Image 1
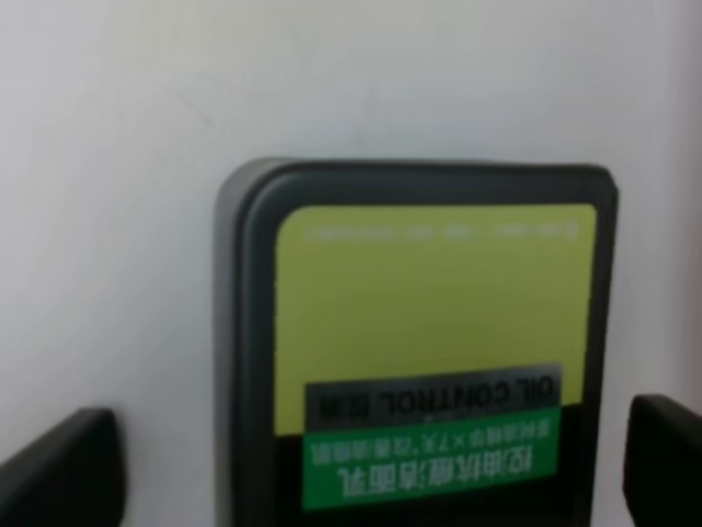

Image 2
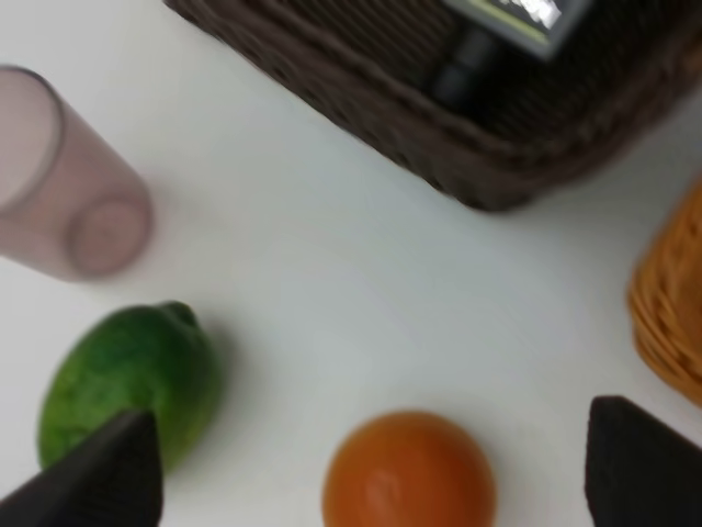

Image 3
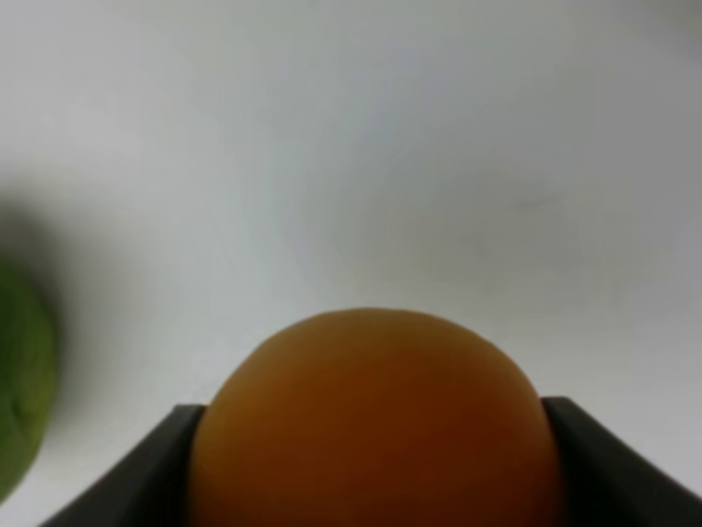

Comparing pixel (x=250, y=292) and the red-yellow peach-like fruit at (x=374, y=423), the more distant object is pixel (x=250, y=292).
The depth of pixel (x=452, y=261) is twenty centimetres.
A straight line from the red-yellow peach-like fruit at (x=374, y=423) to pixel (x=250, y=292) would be eleven centimetres long.
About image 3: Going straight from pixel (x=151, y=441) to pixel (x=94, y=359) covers twelve centimetres.
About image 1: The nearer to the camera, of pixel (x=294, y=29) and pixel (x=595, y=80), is pixel (x=294, y=29).
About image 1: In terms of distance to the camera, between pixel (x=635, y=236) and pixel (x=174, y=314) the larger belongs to pixel (x=635, y=236).
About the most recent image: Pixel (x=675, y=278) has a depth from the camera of twenty centimetres.
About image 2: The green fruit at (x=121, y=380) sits twenty-six centimetres from the camera.
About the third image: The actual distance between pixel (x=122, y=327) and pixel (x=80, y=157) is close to five centimetres.
